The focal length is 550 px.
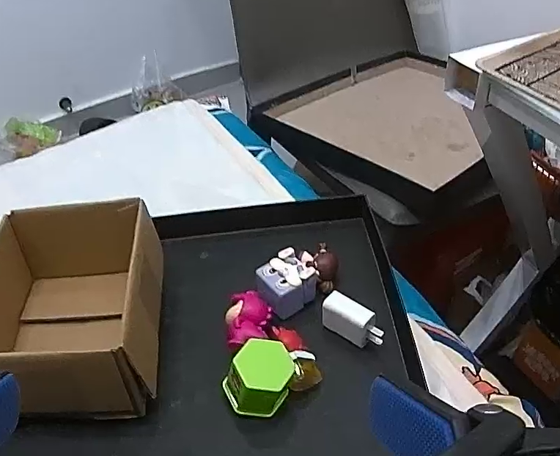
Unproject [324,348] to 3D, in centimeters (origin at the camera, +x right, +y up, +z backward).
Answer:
(4.4, -11.3, -51.2)

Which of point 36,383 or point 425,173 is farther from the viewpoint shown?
point 425,173

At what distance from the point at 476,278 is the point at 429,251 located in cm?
13.8

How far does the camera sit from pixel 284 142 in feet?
2.76

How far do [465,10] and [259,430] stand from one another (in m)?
0.91

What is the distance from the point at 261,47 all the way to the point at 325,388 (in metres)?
0.68

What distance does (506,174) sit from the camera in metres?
0.59

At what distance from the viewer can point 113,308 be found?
0.55m

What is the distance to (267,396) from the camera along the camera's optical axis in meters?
0.42

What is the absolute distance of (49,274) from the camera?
577mm

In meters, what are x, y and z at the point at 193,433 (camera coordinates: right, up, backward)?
(-0.071, -0.177, -0.443)

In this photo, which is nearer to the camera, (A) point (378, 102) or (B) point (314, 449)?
(B) point (314, 449)

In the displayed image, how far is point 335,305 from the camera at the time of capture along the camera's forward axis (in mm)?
505

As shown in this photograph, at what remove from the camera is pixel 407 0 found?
1064 mm

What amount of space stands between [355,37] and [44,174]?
2.127ft

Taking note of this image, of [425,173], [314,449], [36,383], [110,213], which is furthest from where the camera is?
[425,173]

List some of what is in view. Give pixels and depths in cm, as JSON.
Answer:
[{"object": "green hexagonal container", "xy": [256, 375], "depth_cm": 42.6}, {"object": "white charger", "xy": [348, 319], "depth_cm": 49.4}, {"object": "purple cube toy", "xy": [283, 283], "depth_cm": 52.7}]

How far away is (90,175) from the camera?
760 mm
